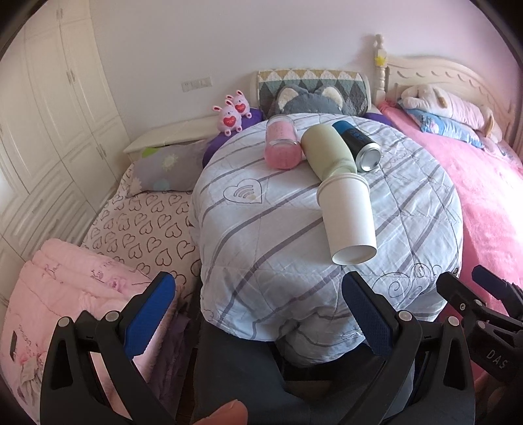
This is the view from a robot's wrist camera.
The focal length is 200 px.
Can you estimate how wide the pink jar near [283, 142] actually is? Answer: 2.4in.
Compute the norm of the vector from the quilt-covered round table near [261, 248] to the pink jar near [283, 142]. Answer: 7.2in.
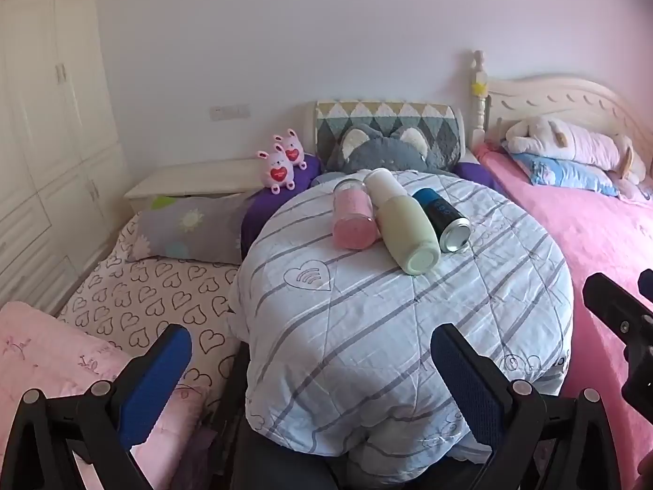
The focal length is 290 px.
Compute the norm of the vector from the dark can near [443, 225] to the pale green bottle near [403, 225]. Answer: 2.8in.
